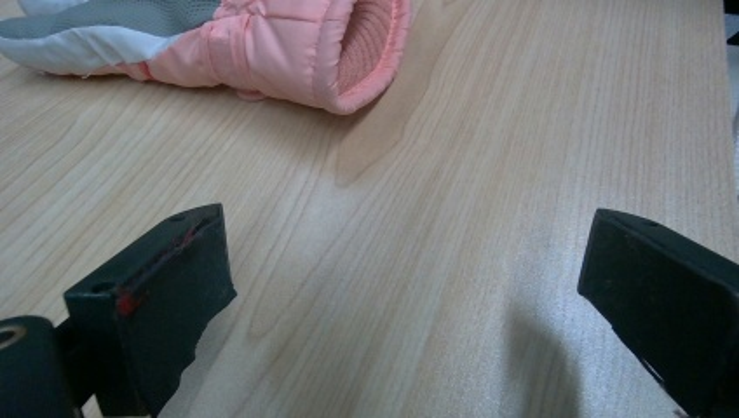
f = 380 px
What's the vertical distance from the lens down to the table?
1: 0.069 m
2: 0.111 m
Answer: 2
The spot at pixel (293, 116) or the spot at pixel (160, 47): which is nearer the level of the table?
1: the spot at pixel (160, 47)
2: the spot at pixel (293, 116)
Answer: 2
